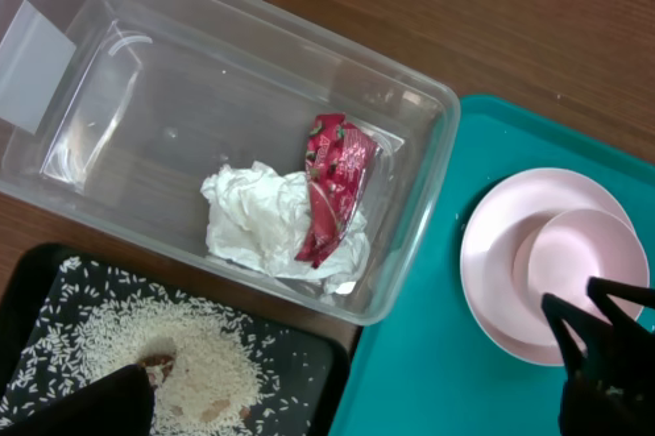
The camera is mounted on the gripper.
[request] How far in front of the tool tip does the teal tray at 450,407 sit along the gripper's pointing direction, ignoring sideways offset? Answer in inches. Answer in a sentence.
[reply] The approach-axis offset between the TCP and the teal tray at 450,407 is 8.6 inches.
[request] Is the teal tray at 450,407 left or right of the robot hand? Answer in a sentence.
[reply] In this image, the teal tray at 450,407 sits on the gripper's right.
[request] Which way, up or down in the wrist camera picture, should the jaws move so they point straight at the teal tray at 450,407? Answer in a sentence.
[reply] For pointing at the teal tray at 450,407, the required shift in the wrist image is down.
